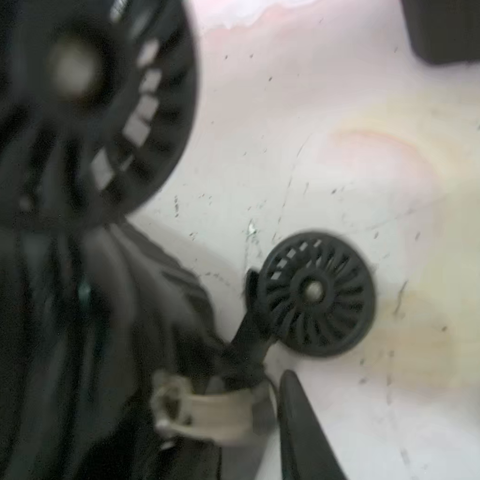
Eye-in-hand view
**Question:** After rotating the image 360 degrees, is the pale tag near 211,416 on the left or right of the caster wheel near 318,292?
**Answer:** left

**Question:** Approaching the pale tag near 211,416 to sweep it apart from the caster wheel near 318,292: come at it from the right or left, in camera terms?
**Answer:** right

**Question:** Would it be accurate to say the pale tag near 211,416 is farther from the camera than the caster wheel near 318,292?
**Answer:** no

